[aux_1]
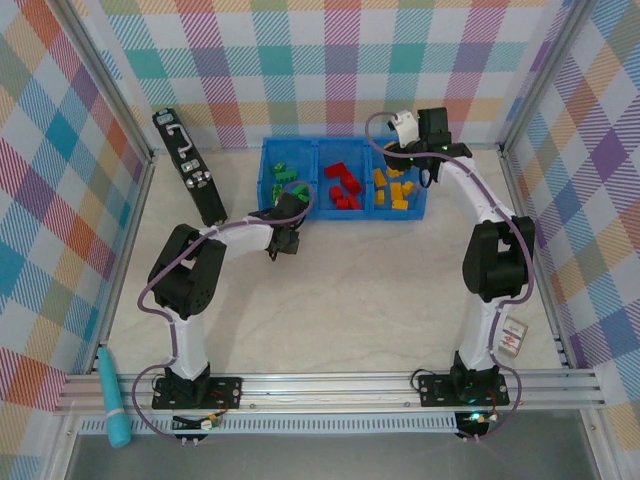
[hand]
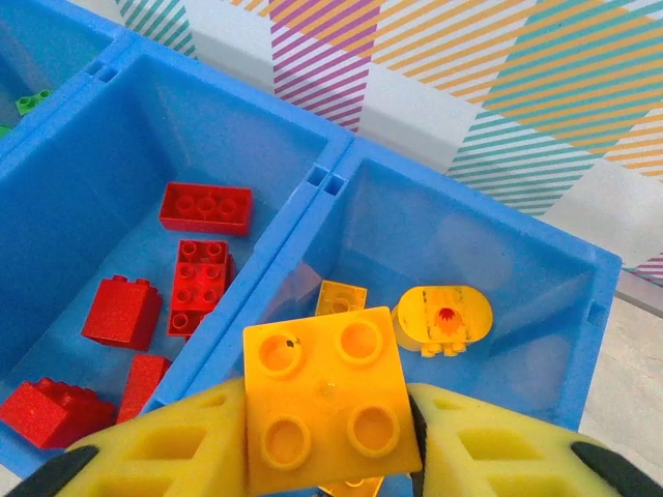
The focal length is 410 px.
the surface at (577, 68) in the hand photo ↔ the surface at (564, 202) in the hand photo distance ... 0.12 m
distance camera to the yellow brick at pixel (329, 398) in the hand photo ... 0.08 m
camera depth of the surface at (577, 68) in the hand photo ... 0.24 m
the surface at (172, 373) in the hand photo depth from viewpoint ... 0.17 m
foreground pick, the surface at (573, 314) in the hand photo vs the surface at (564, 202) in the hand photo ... the surface at (573, 314) in the hand photo
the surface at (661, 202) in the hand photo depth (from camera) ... 0.28 m
